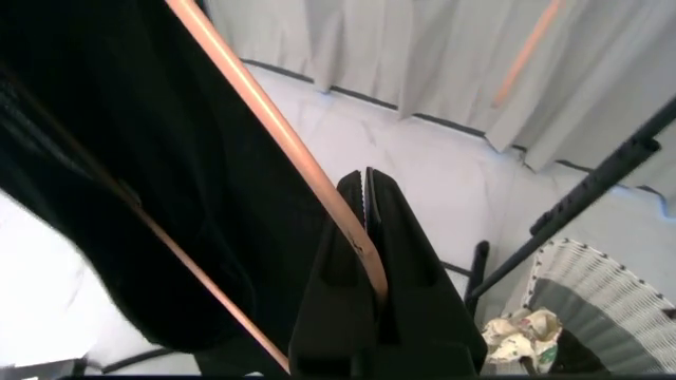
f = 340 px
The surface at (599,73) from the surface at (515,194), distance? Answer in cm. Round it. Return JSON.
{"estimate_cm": 47}

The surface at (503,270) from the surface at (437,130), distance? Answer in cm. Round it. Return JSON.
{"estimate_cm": 75}

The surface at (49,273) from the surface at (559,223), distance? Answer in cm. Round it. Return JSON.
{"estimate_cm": 142}

